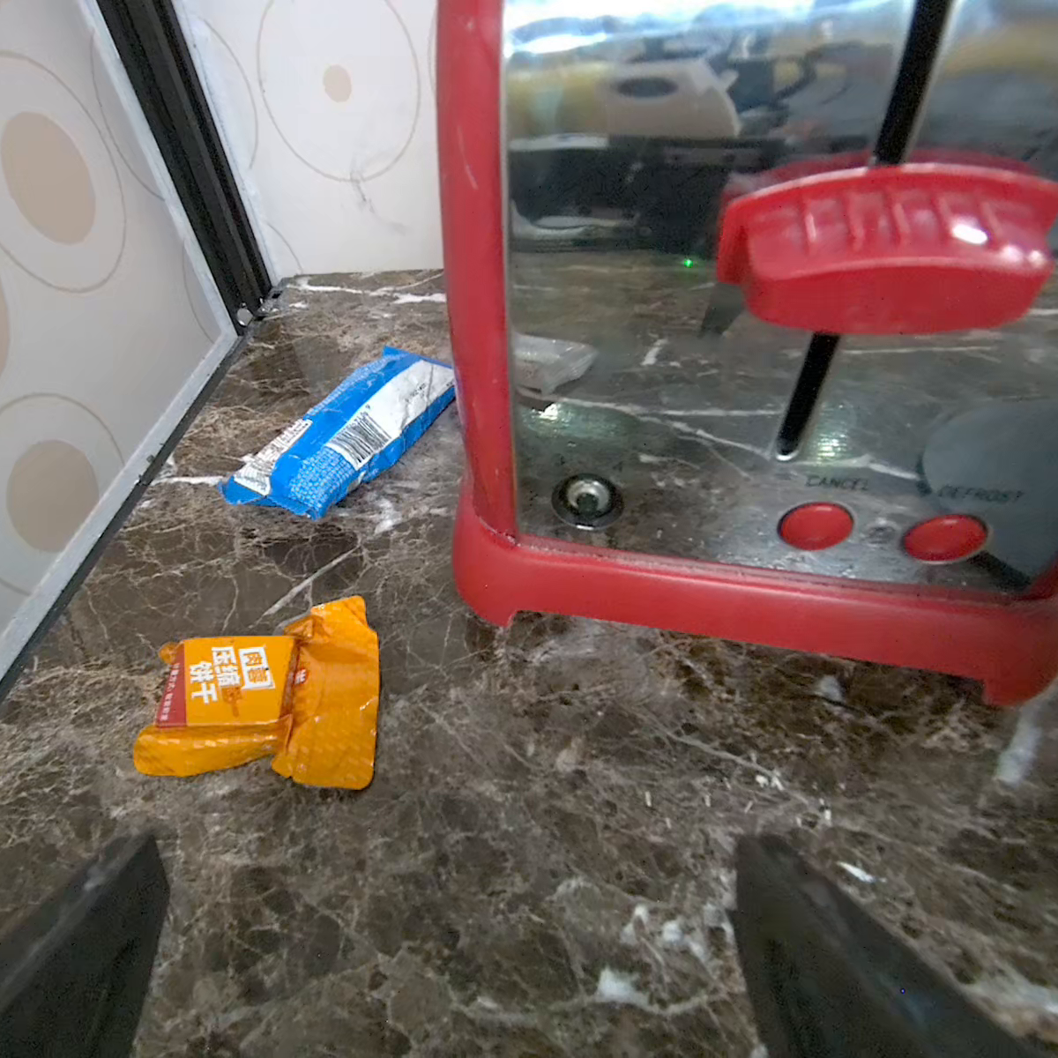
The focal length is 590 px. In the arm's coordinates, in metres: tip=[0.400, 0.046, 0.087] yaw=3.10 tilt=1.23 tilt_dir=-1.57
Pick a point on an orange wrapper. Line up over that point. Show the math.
Orange wrapper: pixel (260, 696)
Where the gripper would land: (485, 961)
Gap right in the picture ≈ -0.069 m
Gap up in the picture ≈ 0.066 m
Picture right, in the arm's axes = (cos(yaw), sin(yaw)) = (cos(3.10), sin(3.10)) = (-0.999, 0.042)
Picture up, in the arm's axes = (-sin(yaw), cos(yaw)) = (-0.042, -0.999)
Move = gap right × picture right + gap up × picture up = -0.069 × (-0.999, 0.042) + 0.066 × (-0.042, -0.999) = (0.066, -0.069) m
Target = tip + move = (0.400, 0.046) + (0.066, -0.069) = (0.466, -0.023) m
Distance to move = √(0.066² + (-0.069)²) = 0.095 m
Lined up before moving (within 0.02 m)? 0.095 ≥ 0.02, so no
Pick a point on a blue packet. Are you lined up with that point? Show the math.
Blue packet: pixel (354, 435)
Where the gripper would land: (485, 961)
Gap right in the picture ≈ -0.049 m
Gap up in the picture ≈ 0.185 m
Picture right, in the arm's axes = (cos(yaw), sin(yaw)) = (cos(3.10), sin(3.10)) = (-0.999, 0.042)
Picture up, in the arm's axes = (-sin(yaw), cos(yaw)) = (-0.042, -0.999)
Move = gap right × picture right + gap up × picture up = -0.049 × (-0.999, 0.042) + 0.185 × (-0.042, -0.999) = (0.041, -0.187) m
Target = tip + move = (0.400, 0.046) + (0.041, -0.187) = (0.441, -0.141) m
Distance to move = √(0.041² + (-0.187)²) = 0.191 m
Lined up (within 0.02 m)? 0.191 ≥ 0.02, so no
